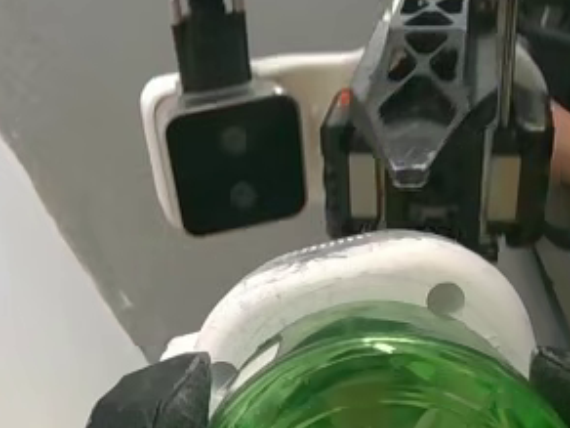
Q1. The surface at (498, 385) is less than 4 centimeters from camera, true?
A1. No

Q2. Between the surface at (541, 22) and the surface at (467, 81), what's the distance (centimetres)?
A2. 17.8 centimeters

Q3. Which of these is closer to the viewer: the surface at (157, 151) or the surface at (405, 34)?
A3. The surface at (405, 34)

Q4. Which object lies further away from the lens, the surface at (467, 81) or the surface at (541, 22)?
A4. The surface at (541, 22)

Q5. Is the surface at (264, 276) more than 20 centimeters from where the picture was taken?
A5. No

